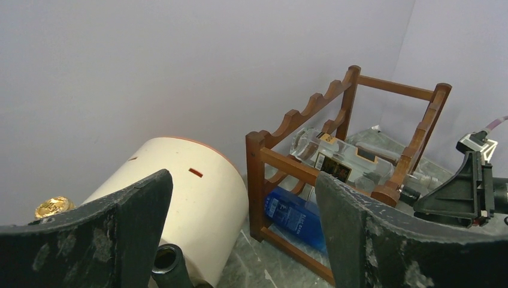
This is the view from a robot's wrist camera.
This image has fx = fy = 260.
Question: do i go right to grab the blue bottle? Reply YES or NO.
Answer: YES

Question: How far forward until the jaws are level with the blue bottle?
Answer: 14.0 centimeters.

